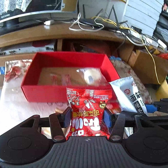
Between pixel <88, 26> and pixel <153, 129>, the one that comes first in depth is pixel <153, 129>.
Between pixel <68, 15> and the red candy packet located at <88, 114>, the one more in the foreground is the red candy packet located at <88, 114>.
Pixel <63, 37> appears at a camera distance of 341 mm.
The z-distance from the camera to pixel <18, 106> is 235 mm.
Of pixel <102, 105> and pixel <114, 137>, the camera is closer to pixel <114, 137>.
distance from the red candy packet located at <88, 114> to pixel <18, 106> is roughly 227 mm
